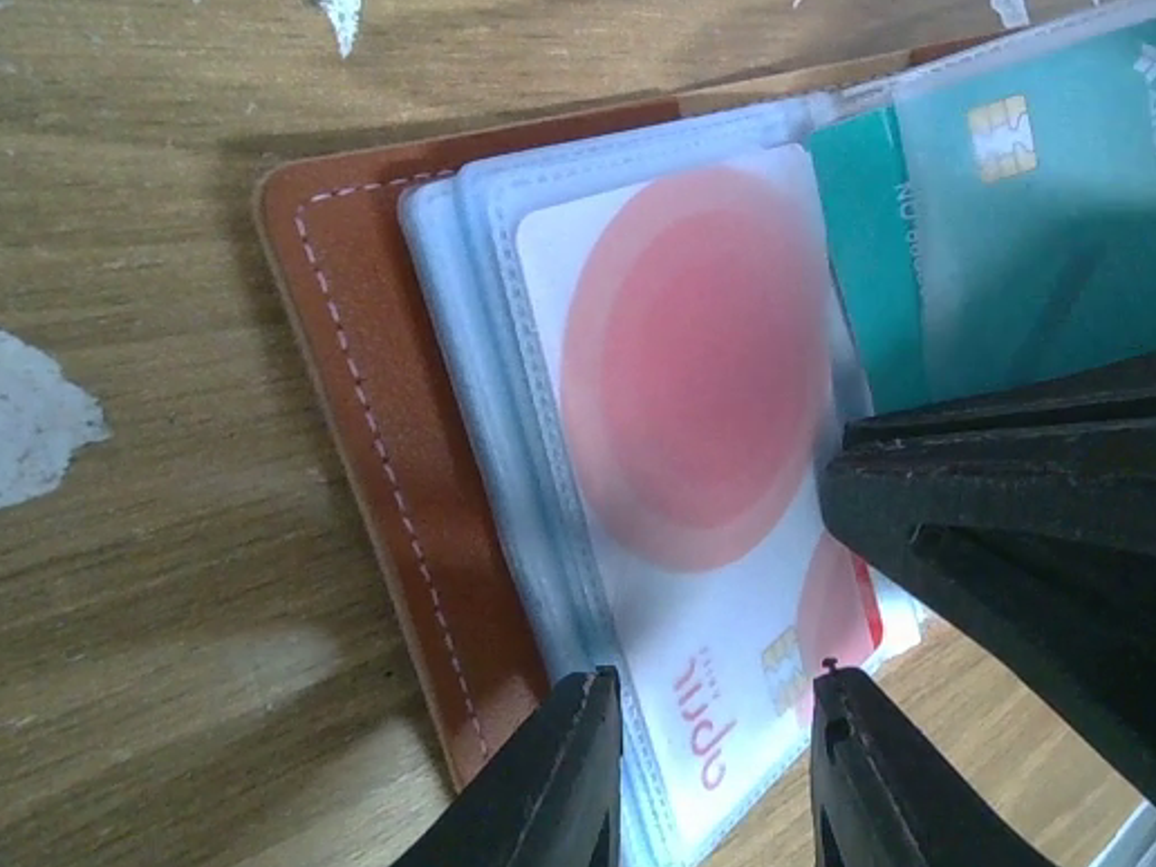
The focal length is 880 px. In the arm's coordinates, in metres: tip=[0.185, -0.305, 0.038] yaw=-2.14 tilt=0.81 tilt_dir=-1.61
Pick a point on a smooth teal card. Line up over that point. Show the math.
Smooth teal card: pixel (1038, 196)
Going straight down, the gripper lands at: (618, 682)
Offset right in the image ≈ 0.070 m
Offset up in the image ≈ 0.065 m
Image right, in the arm's axes = (cos(yaw), sin(yaw)) = (cos(-2.14), sin(-2.14)) = (-0.539, -0.842)
Image up, in the arm's axes = (-sin(yaw), cos(yaw)) = (0.842, -0.539)
Move = offset right × image right + offset up × image up = 0.070 × (-0.539, -0.842) + 0.065 × (0.842, -0.539) = (0.017, -0.094) m
Target = tip + move = (0.185, -0.305) + (0.017, -0.094) = (0.202, -0.399) m
Distance to move = √(0.017² + (-0.094)²) = 0.096 m
Lined up already (within 0.02 m)? 0.096 ≥ 0.02, so no
